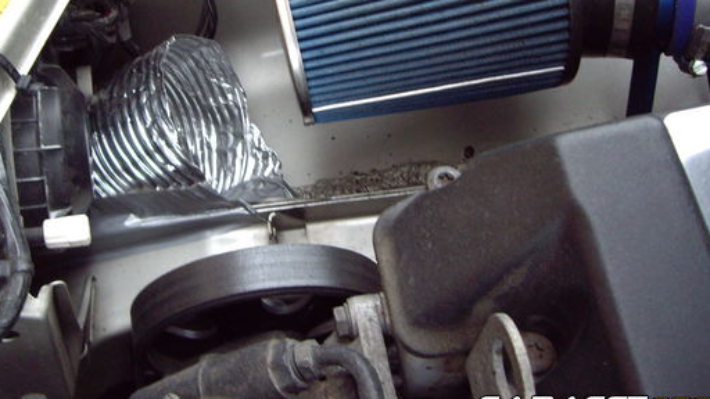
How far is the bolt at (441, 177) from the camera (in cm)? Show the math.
Edge pixels: (426, 186), (460, 170)
Real size ≈ 2.3 cm
Size in the image = sqrt((460 - 426)^2 + (186 - 170)^2) = 38 px
Focal length ≈ 970 px
Depth = focal length * real size / size in the image = 970 * 2.3 / 38 = 58.7 cm
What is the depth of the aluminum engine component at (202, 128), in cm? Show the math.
Edge pixels: (91, 163), (281, 163)
Real size ≈ 12.2 cm
Size in the image = 281 - 91 = 190 px
Depth = focal length * real size / size in the image = 970 * 12.2 / 190 = 62.3 cm
